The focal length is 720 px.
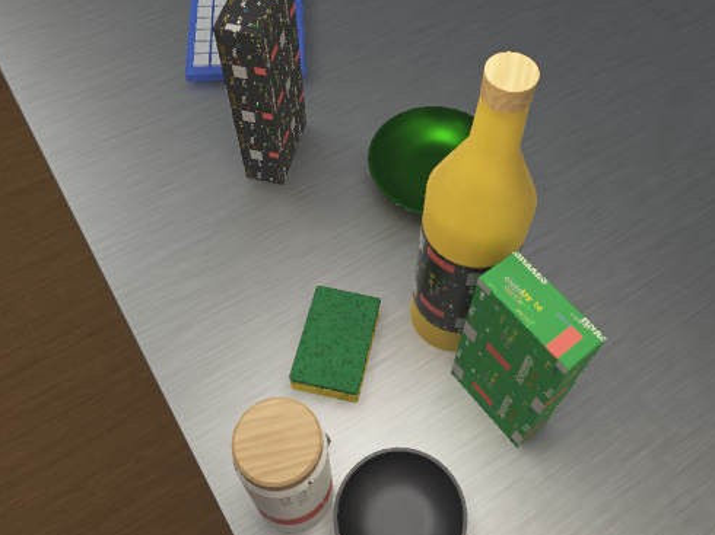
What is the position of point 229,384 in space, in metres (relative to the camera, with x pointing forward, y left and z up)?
(0.615, 0.108, -0.099)

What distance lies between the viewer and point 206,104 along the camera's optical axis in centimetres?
77.2

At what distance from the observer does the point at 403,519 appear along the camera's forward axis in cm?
55.6

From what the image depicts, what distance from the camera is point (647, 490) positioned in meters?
0.569

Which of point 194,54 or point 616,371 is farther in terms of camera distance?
point 194,54

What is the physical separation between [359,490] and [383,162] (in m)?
0.319

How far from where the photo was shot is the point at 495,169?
435mm

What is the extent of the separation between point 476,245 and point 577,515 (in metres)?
0.244

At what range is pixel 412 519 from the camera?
21.89 inches

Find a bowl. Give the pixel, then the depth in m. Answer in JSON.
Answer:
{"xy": [400, 518], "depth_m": 0.557}

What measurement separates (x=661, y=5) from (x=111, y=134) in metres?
0.662

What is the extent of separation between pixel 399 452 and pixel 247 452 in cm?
15.9

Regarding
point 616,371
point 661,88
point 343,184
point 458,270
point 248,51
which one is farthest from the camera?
point 661,88

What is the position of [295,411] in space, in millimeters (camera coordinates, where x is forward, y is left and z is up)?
(450, 38, -90)

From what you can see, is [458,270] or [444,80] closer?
[458,270]

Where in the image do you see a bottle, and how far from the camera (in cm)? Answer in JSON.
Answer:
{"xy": [476, 204], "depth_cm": 45.2}

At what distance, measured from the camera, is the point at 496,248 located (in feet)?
1.566

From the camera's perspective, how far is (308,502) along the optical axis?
0.479 m

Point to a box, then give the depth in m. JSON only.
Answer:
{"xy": [263, 69], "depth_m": 0.579}

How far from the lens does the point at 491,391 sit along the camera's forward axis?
56.4 cm
